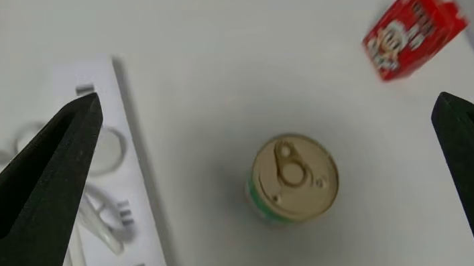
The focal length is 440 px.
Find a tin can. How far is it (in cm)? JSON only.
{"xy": [291, 185], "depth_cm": 31.6}
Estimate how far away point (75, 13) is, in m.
0.379
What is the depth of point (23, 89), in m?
0.342
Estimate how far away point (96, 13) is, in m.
0.383
